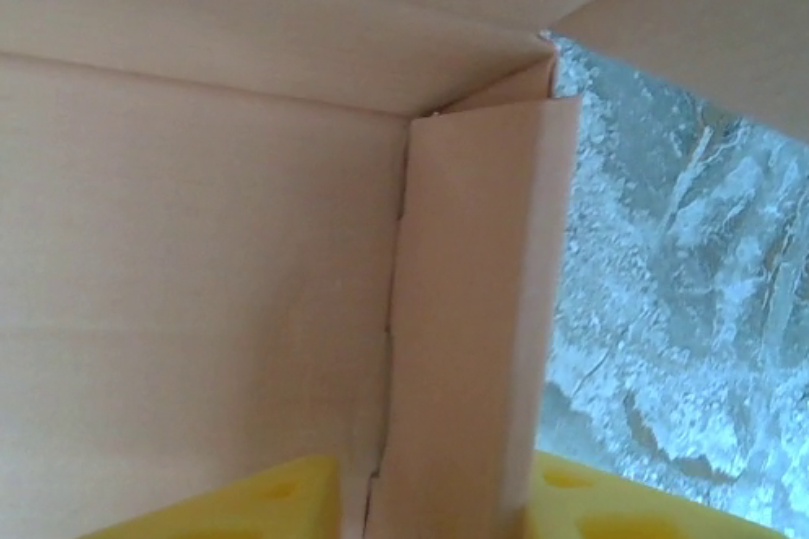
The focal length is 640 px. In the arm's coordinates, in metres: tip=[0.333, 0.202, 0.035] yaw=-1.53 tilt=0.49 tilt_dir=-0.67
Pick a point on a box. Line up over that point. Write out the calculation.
Box: at (231, 160)
Spot straight below the gripper: (419, 482)
Gap right in the image ≈ -0.024 m
Gap up in the image ≈ 0.048 m
Image right, in the arm's axes = (cos(yaw), sin(yaw)) = (cos(-1.53), sin(-1.53)) = (0.041, -0.999)
Image up, in the arm's axes = (-sin(yaw), cos(yaw)) = (0.999, 0.041)
Move = gap right * image right + gap up * image up = -0.024 * (0.041, -0.999) + 0.048 * (0.999, 0.041) = (0.047, 0.026) m
Goal = tip + move = (0.333, 0.202) + (0.047, 0.026) = (0.380, 0.228) m
Distance to move = sqrt(0.047^2 + 0.026^2) = 0.054 m
Lined up already (within 0.02 m)? 0.054 >= 0.02, so no
